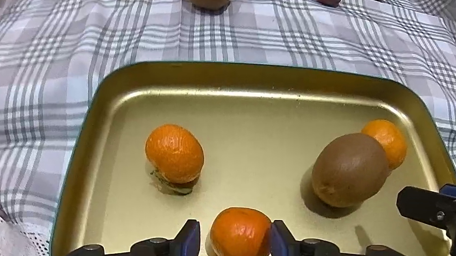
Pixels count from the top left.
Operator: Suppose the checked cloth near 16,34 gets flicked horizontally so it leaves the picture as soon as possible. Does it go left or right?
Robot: left
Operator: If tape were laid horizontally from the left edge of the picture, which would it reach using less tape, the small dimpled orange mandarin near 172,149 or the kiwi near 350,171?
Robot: the small dimpled orange mandarin
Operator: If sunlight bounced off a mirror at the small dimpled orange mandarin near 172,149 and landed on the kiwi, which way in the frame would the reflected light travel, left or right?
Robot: right
